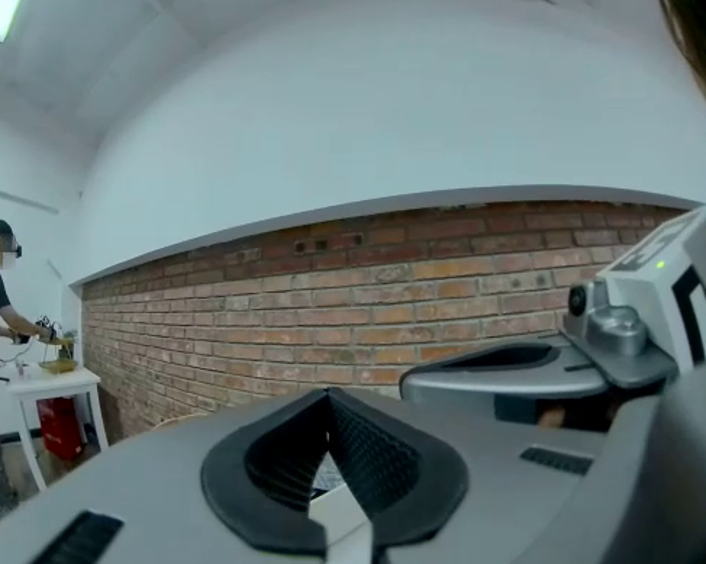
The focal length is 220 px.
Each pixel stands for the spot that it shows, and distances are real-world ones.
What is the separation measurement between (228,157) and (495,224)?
0.905m

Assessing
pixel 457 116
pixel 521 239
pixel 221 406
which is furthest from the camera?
pixel 221 406

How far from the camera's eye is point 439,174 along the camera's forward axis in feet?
1.625

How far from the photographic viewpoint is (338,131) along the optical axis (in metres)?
0.565

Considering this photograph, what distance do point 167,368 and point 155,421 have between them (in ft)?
1.200

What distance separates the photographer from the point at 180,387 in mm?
744

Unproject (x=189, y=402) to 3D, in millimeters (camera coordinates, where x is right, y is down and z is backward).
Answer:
(-706, 532, -723)

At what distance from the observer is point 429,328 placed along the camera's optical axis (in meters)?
0.594

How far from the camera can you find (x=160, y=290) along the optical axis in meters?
0.843

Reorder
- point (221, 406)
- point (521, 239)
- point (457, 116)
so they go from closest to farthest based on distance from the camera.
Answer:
point (457, 116)
point (521, 239)
point (221, 406)

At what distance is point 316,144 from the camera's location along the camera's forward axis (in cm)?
57.4

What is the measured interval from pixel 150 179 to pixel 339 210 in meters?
1.042

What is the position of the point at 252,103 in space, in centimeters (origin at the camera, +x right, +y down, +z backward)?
(-36.9, -70.6, -66.4)

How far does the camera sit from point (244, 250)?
755 millimetres

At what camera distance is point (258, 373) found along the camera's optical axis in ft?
2.219

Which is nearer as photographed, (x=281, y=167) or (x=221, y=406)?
(x=281, y=167)

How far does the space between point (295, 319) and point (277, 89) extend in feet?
2.845

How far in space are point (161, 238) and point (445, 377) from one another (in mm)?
1027

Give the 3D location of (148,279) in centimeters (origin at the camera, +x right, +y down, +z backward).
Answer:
(-108.3, -2.4, -87.8)

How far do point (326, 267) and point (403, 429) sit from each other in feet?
2.068

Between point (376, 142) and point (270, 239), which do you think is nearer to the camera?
point (376, 142)

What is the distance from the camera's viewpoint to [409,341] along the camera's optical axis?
0.600 m
